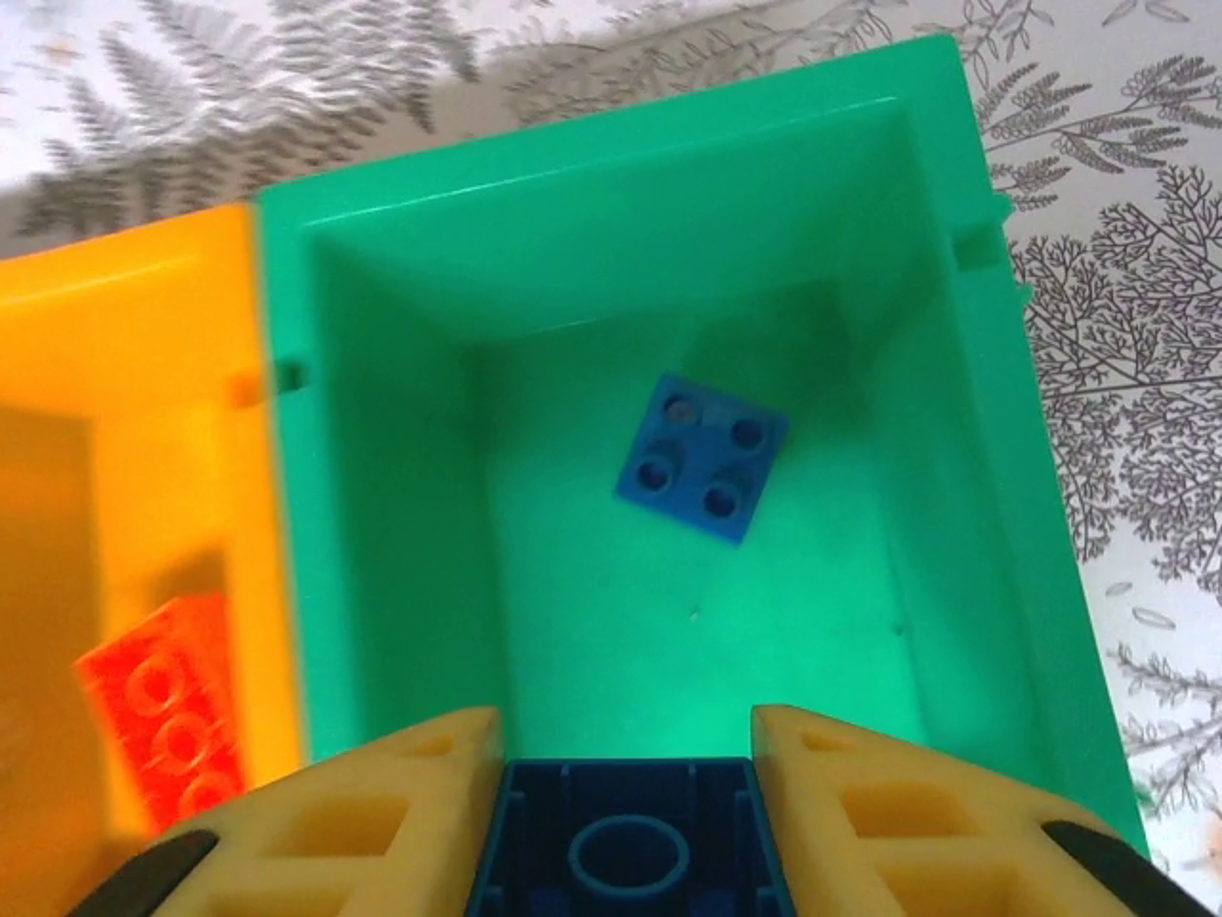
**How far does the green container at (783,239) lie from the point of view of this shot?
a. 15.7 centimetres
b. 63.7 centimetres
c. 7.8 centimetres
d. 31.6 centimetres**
a

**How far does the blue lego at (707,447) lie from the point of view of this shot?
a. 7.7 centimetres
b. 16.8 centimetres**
b

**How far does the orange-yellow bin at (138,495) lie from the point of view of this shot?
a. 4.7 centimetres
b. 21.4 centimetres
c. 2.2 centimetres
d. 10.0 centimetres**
b

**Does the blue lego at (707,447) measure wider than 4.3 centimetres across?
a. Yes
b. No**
b

